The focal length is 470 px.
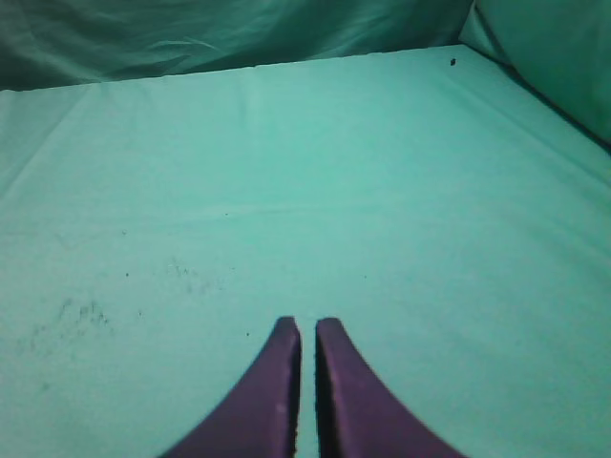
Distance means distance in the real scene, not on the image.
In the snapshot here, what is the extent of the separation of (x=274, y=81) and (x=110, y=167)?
0.254 m

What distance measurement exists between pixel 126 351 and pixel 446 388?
19.5cm

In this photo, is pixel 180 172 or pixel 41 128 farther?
pixel 41 128

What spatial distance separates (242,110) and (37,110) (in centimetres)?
29.2

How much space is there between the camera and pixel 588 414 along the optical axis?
239 mm

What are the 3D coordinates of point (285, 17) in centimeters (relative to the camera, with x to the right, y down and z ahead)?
(-3.2, -28.4, 68.6)

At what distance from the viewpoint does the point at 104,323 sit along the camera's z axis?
1.044 ft

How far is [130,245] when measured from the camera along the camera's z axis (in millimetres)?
384

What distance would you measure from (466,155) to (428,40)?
0.333 meters

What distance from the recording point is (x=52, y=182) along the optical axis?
18.77 inches

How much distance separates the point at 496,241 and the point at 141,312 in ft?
0.848

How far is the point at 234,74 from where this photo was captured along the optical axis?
67.3 centimetres

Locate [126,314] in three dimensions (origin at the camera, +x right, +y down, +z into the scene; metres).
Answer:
(-0.124, 0.070, 0.324)

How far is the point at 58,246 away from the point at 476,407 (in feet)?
1.103

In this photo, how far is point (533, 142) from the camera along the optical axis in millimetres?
452

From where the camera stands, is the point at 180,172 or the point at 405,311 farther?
the point at 180,172

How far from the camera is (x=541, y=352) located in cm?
27.0

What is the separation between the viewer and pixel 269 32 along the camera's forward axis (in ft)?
2.289

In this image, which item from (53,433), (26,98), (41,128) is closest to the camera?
(53,433)

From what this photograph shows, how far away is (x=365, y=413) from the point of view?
7.4cm

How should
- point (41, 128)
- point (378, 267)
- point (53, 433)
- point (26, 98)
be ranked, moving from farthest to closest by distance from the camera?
point (26, 98)
point (41, 128)
point (378, 267)
point (53, 433)

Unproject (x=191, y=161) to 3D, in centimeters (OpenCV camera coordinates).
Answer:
(-12.0, -5.2, 48.7)

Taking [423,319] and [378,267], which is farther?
[378,267]
